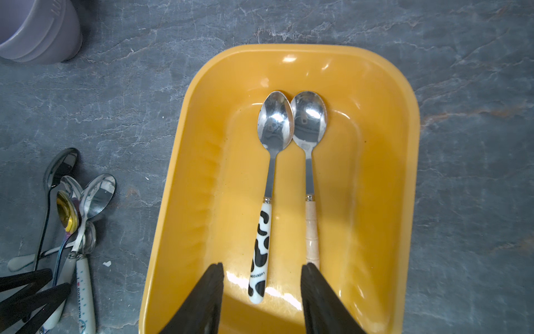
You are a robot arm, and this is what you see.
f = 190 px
How far must the end effector move forward until its tips are level with the spoon at 275,118?
A) 17.2 in
B) 8.7 in
C) 33.8 in
D) 4.4 in
D
To line the hand up with the spoon at 275,118, how far left or right, and how far up or down?
A) right 0.5 in; up 1.8 in
B) right 0.5 in; down 1.8 in
A
